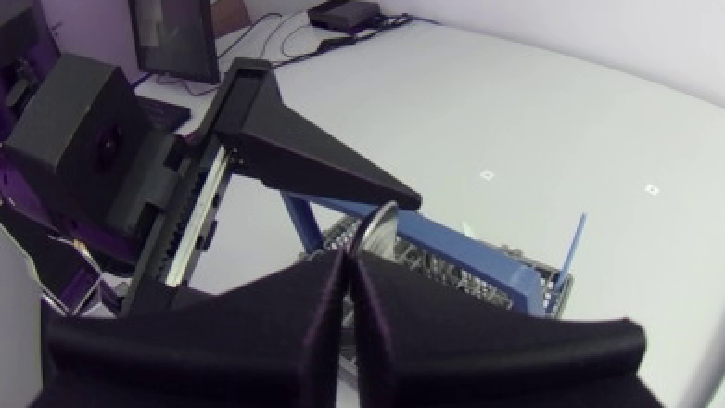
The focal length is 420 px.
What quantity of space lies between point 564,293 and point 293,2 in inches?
66.72

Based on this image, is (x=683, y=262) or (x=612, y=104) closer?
(x=683, y=262)

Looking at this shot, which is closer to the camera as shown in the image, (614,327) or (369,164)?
(614,327)

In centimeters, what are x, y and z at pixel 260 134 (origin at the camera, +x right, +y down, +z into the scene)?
(-4.0, -2.7, 16.1)

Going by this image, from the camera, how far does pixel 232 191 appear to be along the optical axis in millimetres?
704

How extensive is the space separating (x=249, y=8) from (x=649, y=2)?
208.5 cm

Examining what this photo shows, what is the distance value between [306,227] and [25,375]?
6.007 feet

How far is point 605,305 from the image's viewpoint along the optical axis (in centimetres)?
38.1

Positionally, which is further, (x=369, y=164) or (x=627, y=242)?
(x=627, y=242)

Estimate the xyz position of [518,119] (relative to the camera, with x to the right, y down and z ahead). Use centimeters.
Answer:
(25.2, -13.1, 63.8)

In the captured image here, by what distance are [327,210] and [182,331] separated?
56.3 cm

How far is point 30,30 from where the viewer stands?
0.130 m

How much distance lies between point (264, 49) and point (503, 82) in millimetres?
790

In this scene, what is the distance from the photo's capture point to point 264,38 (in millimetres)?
1307

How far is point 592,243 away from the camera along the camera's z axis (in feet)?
1.439

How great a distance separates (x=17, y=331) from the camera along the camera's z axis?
1.386 m

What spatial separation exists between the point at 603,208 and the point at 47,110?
1.774 ft

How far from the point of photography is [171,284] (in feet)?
0.477

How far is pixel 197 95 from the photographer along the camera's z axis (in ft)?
3.567

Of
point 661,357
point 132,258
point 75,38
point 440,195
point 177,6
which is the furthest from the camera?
point 75,38

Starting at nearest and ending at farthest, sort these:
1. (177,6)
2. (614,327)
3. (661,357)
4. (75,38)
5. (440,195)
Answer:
(614,327)
(661,357)
(440,195)
(177,6)
(75,38)

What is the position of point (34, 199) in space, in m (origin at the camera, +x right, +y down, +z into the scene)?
(-0.159, 0.004, 0.160)

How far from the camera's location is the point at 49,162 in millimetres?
102
